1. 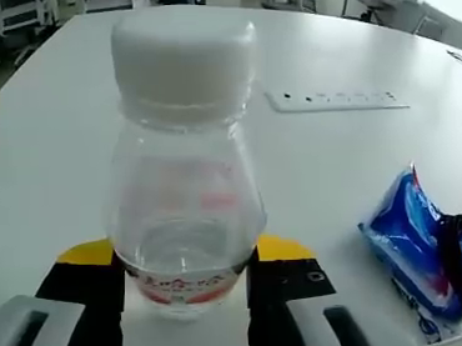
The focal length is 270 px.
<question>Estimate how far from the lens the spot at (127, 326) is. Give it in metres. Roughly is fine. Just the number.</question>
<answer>0.15</answer>
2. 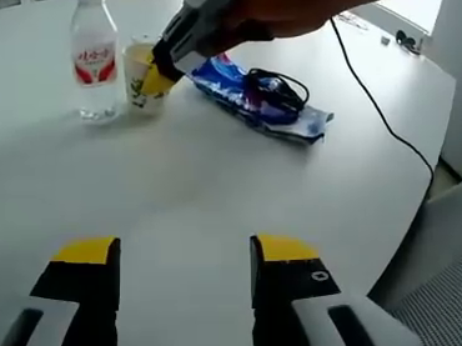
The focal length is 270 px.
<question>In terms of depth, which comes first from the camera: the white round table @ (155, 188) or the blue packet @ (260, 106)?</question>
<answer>white round table</answer>
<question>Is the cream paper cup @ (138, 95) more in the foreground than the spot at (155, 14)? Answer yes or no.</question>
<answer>Yes.</answer>
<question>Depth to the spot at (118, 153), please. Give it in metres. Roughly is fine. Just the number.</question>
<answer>0.27</answer>
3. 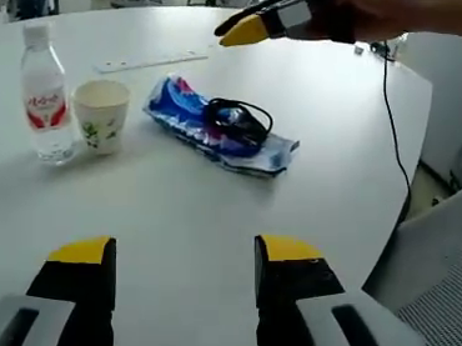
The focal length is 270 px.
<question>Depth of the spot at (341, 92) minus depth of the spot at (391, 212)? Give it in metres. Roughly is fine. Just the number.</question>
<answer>0.31</answer>
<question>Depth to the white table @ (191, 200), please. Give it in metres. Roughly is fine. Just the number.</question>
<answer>0.30</answer>
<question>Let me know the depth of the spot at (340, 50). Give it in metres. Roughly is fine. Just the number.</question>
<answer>1.12</answer>
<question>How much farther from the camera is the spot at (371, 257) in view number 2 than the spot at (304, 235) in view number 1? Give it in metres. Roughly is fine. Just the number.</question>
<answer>0.04</answer>
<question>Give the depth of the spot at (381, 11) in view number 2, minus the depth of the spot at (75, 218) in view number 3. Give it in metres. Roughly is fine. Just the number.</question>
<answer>1.61</answer>
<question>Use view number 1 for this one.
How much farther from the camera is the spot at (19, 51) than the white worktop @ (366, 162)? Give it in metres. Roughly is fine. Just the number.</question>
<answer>1.57</answer>
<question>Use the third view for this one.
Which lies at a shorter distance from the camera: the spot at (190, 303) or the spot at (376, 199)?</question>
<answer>spot at (190, 303)</answer>
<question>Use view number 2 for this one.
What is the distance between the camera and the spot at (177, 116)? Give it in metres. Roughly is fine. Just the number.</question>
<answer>0.34</answer>
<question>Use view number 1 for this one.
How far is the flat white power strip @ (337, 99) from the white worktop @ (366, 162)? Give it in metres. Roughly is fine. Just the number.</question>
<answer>0.14</answer>
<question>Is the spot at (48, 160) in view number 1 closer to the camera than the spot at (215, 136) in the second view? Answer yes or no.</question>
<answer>Yes.</answer>
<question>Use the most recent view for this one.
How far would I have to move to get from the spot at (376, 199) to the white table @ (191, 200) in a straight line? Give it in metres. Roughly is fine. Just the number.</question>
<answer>0.29</answer>
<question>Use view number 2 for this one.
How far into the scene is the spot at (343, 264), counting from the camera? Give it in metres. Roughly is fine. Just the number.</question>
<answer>0.24</answer>
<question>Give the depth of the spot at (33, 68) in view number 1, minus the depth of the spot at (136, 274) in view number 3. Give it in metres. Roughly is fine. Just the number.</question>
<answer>0.15</answer>
